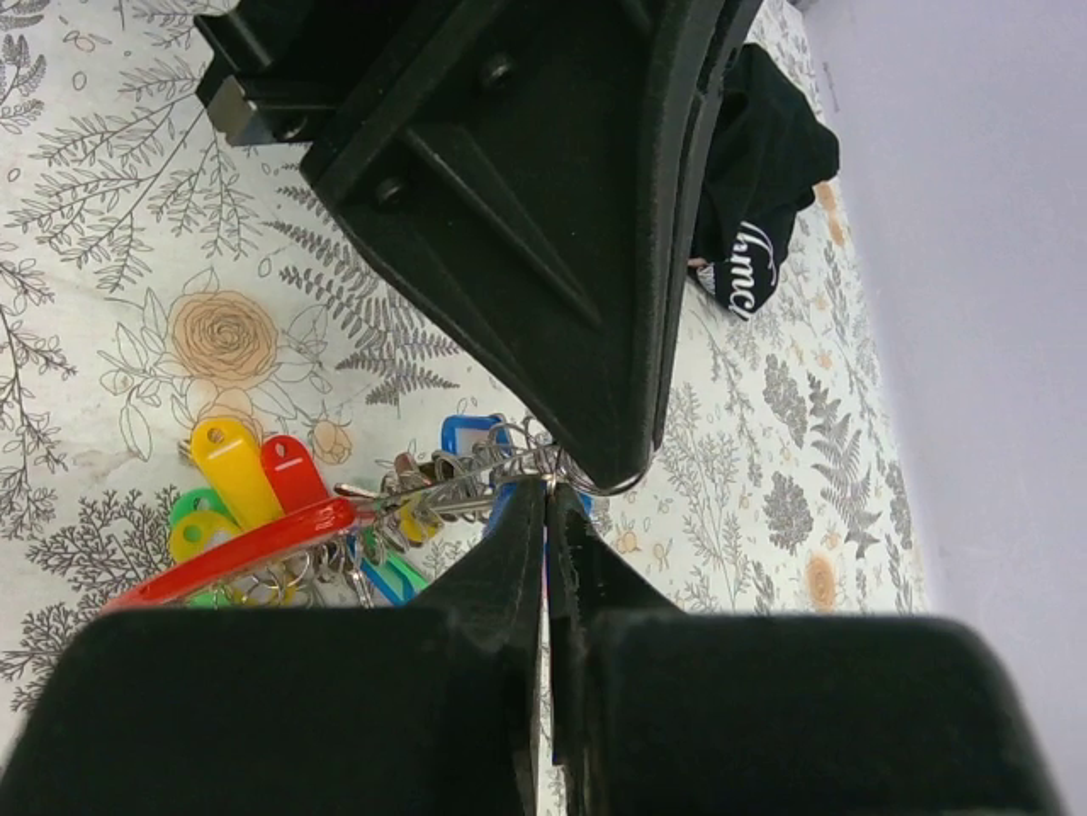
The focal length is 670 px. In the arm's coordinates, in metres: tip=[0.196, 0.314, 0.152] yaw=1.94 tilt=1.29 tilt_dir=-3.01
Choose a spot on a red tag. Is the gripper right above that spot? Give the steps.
Red tag: pixel (289, 466)
Going straight down, the gripper lands at: (546, 498)
Gap right in the picture ≈ -0.018 m
Gap up in the picture ≈ 0.032 m
Picture right, in the arm's axes = (cos(yaw), sin(yaw)) = (cos(1.94), sin(1.94)) = (-0.361, 0.933)
Picture up, in the arm's axes = (-sin(yaw), cos(yaw)) = (-0.933, -0.361)
Move = gap right · picture right + gap up · picture up = -0.018 · (-0.361, 0.933) + 0.032 · (-0.933, -0.361) = (-0.023, -0.028) m
Target = tip + move = (0.196, 0.314) + (-0.023, -0.028) = (0.173, 0.286) m
Distance to move = √((-0.023)² + (-0.028)²) = 0.036 m
Lined up (within 0.02 m)? 0.036 ≥ 0.02, so no
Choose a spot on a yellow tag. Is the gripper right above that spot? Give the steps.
Yellow tag: pixel (225, 449)
Going straight down, the gripper lands at: (546, 498)
Gap right in the picture ≈ -0.040 m
Gap up in the picture ≈ 0.035 m
Picture right, in the arm's axes = (cos(yaw), sin(yaw)) = (cos(1.94), sin(1.94)) = (-0.361, 0.933)
Picture up, in the arm's axes = (-sin(yaw), cos(yaw)) = (-0.933, -0.361)
Move = gap right · picture right + gap up · picture up = -0.040 · (-0.361, 0.933) + 0.035 · (-0.933, -0.361) = (-0.018, -0.050) m
Target = tip + move = (0.196, 0.314) + (-0.018, -0.050) = (0.178, 0.264) m
Distance to move = √((-0.018)² + (-0.050)²) = 0.053 m
Lined up (within 0.02 m)? 0.053 ≥ 0.02, so no
